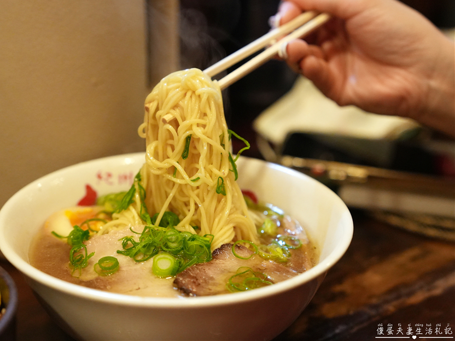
**Question:** I'd like to know the width of the noodle clump lifted by chopsticks at (189, 162). Measure in m. Digits only.
**Answer:** 0.056

**Question:** Tell me how long the noodle clump lifted by chopsticks at (189, 162) is, end to end. Measure in m. Digits only.
**Answer:** 0.108

**Question:** The bowl rim at (156, 299) — how long is it? Measure in m. Digits only.
**Answer:** 0.158

**Question:** I want to know how far the noodle clump lifted by chopsticks at (189, 162) is from the camera. Measure in m. Digits only.
**Answer:** 0.378

